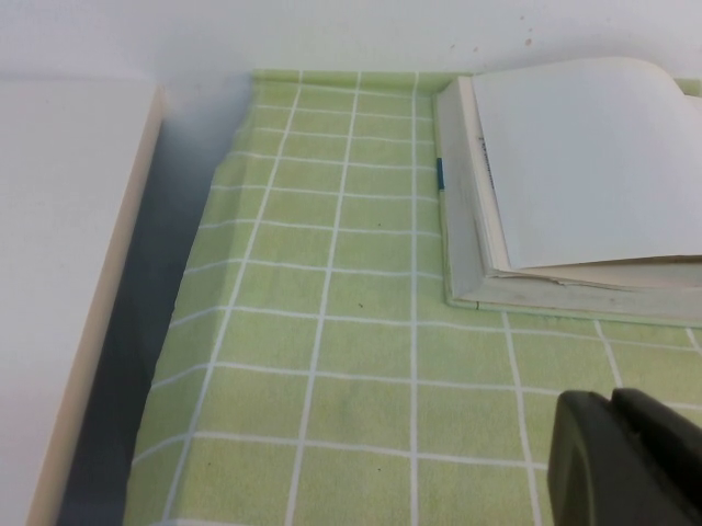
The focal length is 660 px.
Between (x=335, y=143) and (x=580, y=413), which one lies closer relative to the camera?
(x=580, y=413)

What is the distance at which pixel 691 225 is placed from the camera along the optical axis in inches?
14.53

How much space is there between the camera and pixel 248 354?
1.170ft

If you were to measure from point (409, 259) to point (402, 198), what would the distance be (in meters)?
0.07

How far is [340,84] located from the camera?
1.953 ft

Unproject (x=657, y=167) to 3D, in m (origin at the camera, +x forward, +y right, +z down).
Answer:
(0.417, 0.194, -0.066)

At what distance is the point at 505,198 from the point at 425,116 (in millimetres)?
184

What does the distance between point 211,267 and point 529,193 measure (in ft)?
0.66

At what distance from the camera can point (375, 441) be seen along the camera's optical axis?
0.32 metres

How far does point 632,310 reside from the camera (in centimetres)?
38.3

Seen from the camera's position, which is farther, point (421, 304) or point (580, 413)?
point (421, 304)

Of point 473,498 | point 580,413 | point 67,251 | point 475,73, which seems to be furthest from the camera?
point 475,73

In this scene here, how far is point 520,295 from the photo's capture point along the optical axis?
378 millimetres

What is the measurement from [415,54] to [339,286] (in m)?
0.27

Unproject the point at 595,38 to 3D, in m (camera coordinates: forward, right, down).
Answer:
(0.573, 0.213, -0.201)

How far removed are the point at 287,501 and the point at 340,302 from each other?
0.431ft

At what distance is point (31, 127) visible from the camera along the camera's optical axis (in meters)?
0.55

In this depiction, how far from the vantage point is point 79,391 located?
13.41 inches

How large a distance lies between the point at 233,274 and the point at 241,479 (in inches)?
5.70

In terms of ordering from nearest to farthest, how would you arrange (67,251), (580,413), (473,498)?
(580,413) → (473,498) → (67,251)

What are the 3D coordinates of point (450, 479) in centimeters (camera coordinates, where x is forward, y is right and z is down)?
(30.2, 4.7, 9.4)

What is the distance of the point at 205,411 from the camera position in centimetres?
32.6
